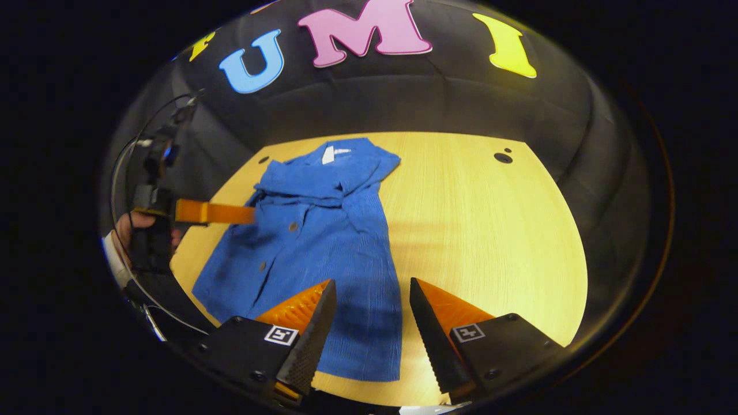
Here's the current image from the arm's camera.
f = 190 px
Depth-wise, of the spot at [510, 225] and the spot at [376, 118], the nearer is the spot at [510, 225].
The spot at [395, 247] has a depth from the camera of 28.5 centimeters.
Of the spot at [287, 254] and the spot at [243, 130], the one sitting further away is the spot at [243, 130].
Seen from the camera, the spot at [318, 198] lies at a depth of 35.5 centimeters.
